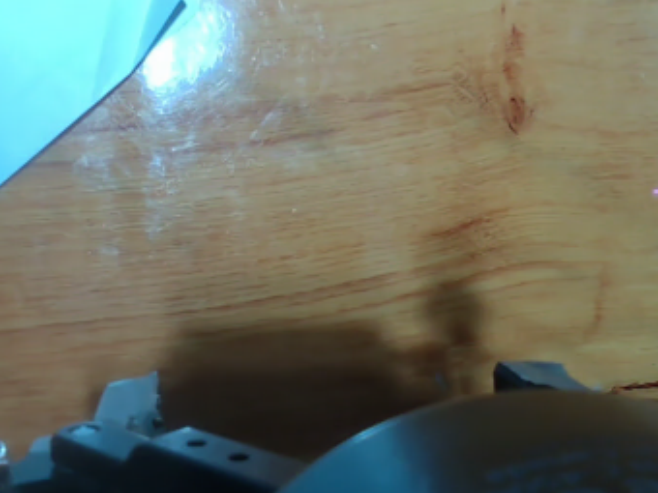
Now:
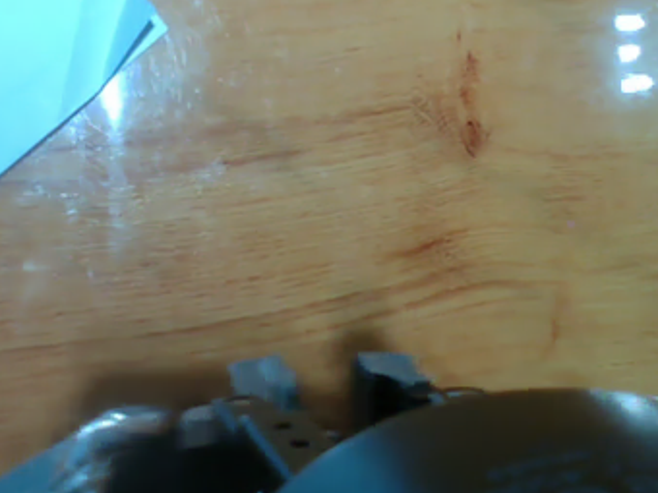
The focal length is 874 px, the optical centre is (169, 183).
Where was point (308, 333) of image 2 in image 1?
[341, 312]
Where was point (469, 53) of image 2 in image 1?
[513, 26]
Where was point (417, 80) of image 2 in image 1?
[457, 56]
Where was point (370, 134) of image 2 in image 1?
[407, 112]
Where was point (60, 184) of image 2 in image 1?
[94, 165]
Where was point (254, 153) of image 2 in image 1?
[287, 132]
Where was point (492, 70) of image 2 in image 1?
[537, 44]
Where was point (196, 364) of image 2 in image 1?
[228, 341]
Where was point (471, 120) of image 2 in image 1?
[514, 97]
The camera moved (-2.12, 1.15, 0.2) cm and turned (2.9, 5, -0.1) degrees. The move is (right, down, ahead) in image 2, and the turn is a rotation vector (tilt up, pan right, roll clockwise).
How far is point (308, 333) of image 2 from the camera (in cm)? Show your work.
Same point in image 1: (341, 312)
Lens distortion: small
Corrected for the turn = (341, 312) rotated by (-2.9, -5, 0.1) degrees = (264, 356)
Disparity in x = 264 - 308 = -44 px
Pixels from centre = 264 - 169 = 95 px
Depth = (focal length * move right - pixels from centre * move ahead) / disparity = (874 * (-2.12) - 95 * 0.2) / (-44) = (-1852.88 - 19) / (-44) = -1871.88 / (-44) = 42.5 cm
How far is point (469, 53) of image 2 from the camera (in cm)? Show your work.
Same point in image 1: (513, 26)
Lens distortion: small
Corrected for the turn = (513, 26) rotated by (-2.9, -5, 0.1) degrees = (426, 76)
Disparity in x = 426 - 469 = -43 px
Pixels from centre = 426 - 169 = 257 px
Depth = (focal length * move right - pixels from centre * move ahead) / disparity = (874 * (-2.12) - 257 * 0.2) / (-43) = (-1852.88 - 51.4) / (-43) = -1904.28 / (-43) = 44.3 cm
